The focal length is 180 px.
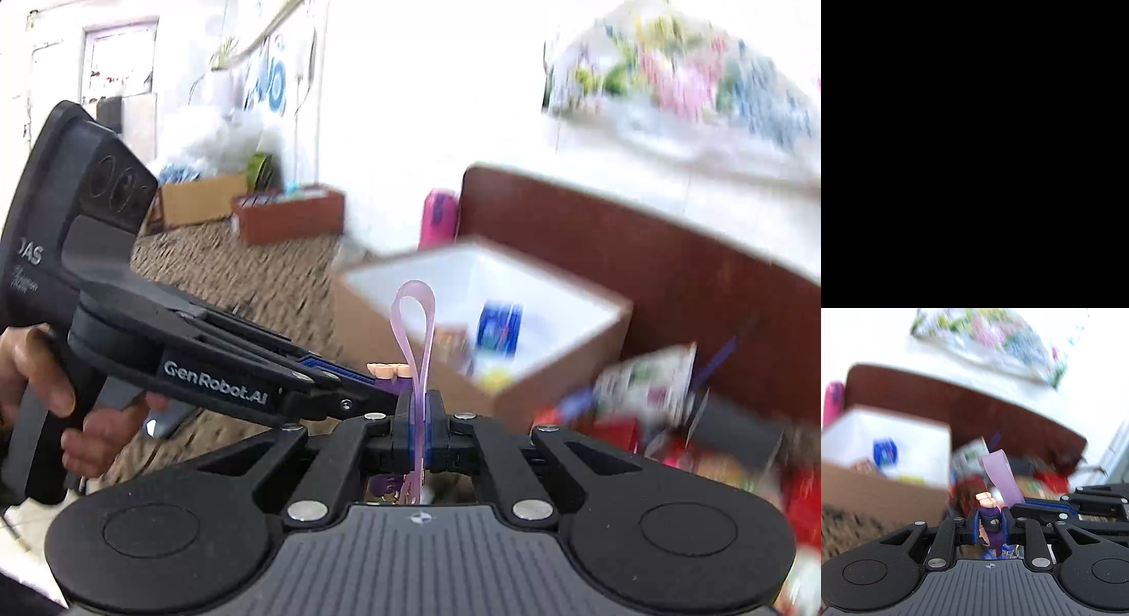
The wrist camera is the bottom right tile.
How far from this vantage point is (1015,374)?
1.492 ft

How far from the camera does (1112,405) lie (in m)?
0.563

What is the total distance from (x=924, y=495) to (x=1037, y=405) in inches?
17.78

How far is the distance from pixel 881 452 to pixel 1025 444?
16.86 inches

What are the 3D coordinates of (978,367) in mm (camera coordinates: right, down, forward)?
(6, -266, 448)

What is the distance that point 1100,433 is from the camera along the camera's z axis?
63.0cm

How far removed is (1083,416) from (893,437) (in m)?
0.666

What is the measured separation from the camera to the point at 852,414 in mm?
397

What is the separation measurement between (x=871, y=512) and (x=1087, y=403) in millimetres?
744

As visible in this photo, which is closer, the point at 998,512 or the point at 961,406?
the point at 998,512

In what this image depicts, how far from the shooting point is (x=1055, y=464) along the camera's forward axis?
0.593 m

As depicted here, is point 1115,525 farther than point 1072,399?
No

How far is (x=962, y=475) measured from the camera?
1.446 ft

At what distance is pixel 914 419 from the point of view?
1.536ft

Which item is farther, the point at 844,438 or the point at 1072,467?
the point at 1072,467

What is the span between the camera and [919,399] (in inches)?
17.65

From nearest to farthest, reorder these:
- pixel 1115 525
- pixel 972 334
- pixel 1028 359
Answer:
pixel 1115 525, pixel 972 334, pixel 1028 359

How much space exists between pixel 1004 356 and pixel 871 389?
376 millimetres

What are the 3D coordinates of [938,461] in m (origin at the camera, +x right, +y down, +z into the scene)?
(-0.109, -0.001, 0.528)

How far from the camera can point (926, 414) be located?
473 mm

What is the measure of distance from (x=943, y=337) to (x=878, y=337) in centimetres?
19.4

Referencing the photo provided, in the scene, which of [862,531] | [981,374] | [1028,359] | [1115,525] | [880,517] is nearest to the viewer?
[1115,525]

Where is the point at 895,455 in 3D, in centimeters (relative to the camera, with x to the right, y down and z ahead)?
(-21.0, -1.9, 43.5)
